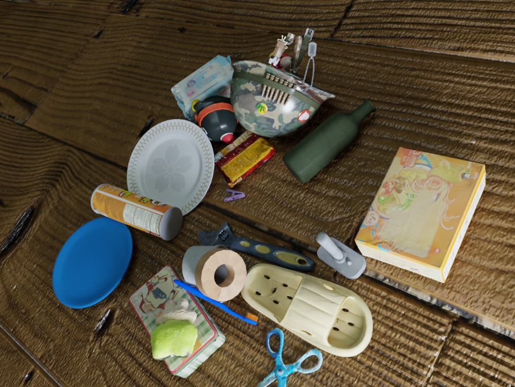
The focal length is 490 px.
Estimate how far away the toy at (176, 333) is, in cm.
89.0
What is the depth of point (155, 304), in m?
0.931
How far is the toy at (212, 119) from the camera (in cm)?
114.2
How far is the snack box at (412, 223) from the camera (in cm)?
82.8
